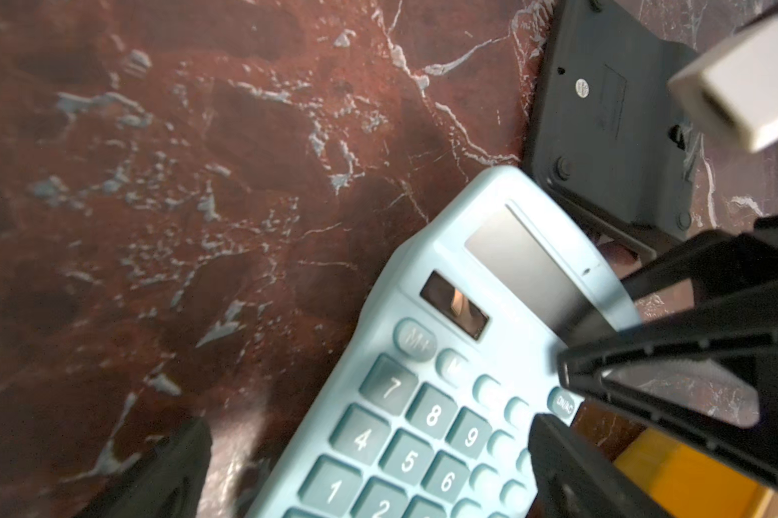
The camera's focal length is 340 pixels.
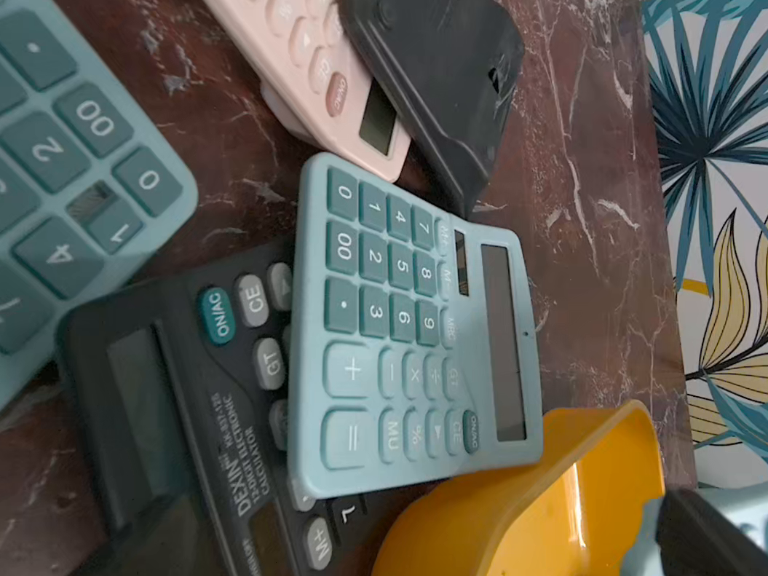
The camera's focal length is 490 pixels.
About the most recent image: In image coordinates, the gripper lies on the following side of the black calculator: right.
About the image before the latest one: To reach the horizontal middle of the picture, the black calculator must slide left.
